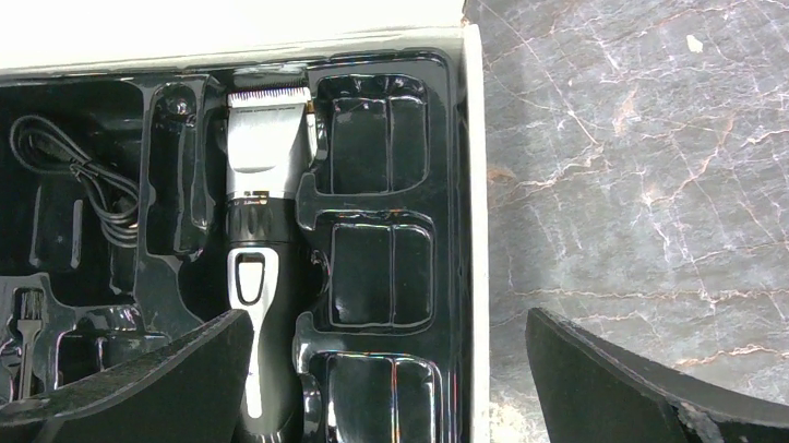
Q1. For a person facing the camera, which one is on their right, the tiny brush at <27, 322> or the hair clipper at <260, 273>?
A1. the tiny brush

Q2. If the right half of the photo were blacked out, could you still see the tiny brush at <27, 322>?
A2. yes

Q3. From which side should air be blown at the hair clipper at <260, 273> to move it away from the photo's middle, left or right?
A3. right

